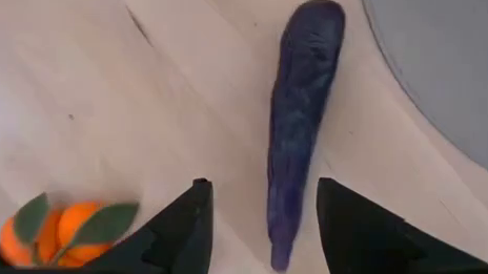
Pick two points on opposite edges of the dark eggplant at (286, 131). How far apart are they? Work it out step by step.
True size ≈ 2.8 cm
Edges: (269, 128), (316, 138)
Size in the image = sqrt((316 - 269)^2 + (138 - 128)^2) = 48 px
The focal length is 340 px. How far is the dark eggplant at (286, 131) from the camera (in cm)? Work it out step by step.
Distance from the camera = focal length * true size / size in the image = 340 * 2.8 / 48 = 19.8 cm
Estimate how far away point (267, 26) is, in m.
0.217
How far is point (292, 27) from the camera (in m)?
0.185
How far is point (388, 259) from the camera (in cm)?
6.7
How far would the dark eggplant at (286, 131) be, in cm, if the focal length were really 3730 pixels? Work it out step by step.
Distance from the camera = focal length * true size / size in the image = 3730 * 2.8 / 48 = 217.6 cm
